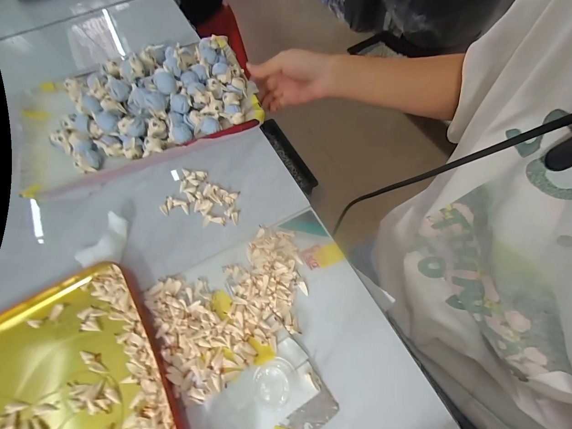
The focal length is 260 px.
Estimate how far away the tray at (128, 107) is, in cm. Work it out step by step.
Edges: (19, 171), (254, 87)
True span ≈ 32.8 cm
Apparent span = sqrt((254 - 19)^2 + (171 - 87)^2) = 250 px
Depth = focal length * true span / apparent span = 260 * 32.8 / 250 = 34.1 cm
